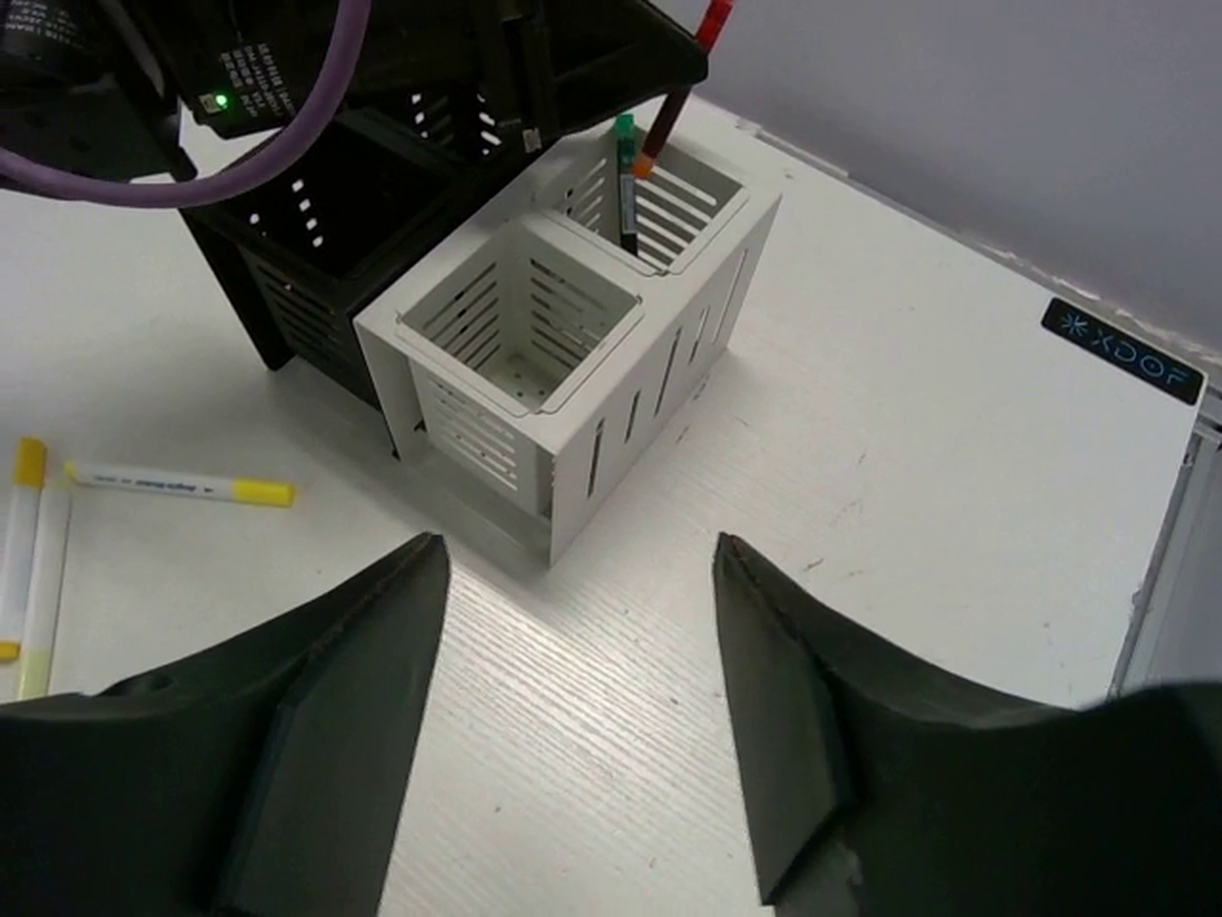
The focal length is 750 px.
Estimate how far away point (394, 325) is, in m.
0.312
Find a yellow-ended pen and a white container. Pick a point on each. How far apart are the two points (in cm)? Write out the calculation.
Yellow-ended pen: pixel (86, 472), depth ≈ 40.6 cm
White container: pixel (537, 352), depth ≈ 42.4 cm
Offset in the image plane ≈ 25.5 cm
Depth offset = 42.4 - 40.6 = 1.8 cm
Straight-line distance = √(offset in the image plane² + depth offset²) = √(25.5² + 1.8²) = 25.6 cm
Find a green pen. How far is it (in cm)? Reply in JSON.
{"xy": [631, 214], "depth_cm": 39.4}
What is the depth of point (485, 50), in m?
0.274
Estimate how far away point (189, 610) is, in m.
0.378
